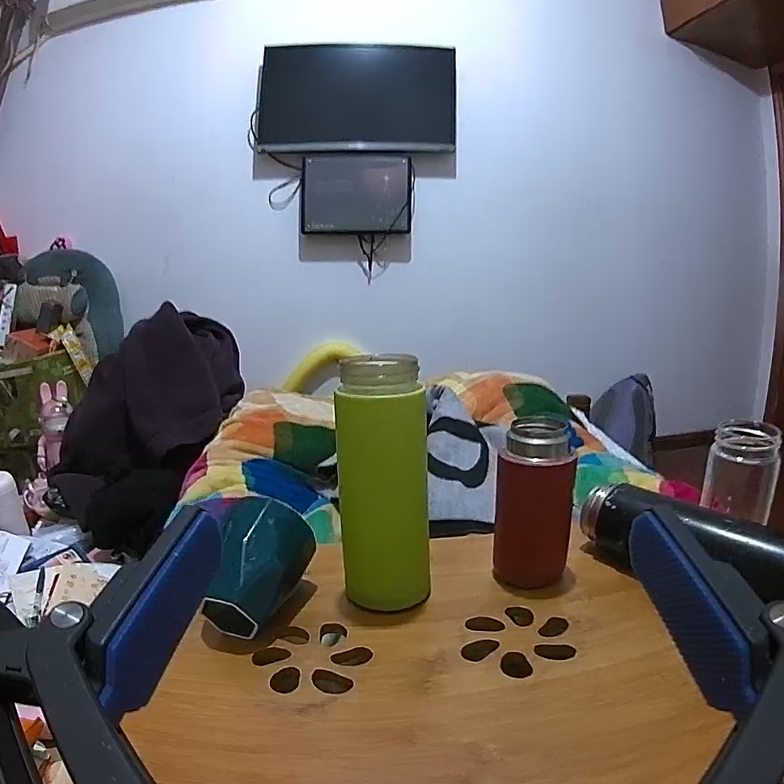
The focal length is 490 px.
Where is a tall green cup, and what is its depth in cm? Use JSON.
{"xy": [379, 400], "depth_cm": 30.5}
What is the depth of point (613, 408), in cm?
189.3
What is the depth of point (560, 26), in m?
1.698
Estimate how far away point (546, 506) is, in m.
0.341
